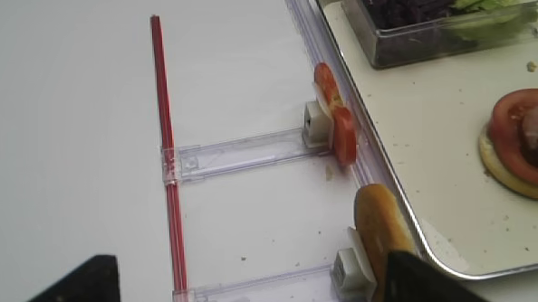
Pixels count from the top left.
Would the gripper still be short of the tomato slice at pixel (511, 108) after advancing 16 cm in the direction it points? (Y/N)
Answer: Y
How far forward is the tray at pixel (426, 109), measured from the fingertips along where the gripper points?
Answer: Still 31 cm.
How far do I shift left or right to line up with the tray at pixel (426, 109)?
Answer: From here, 17 cm to the right.
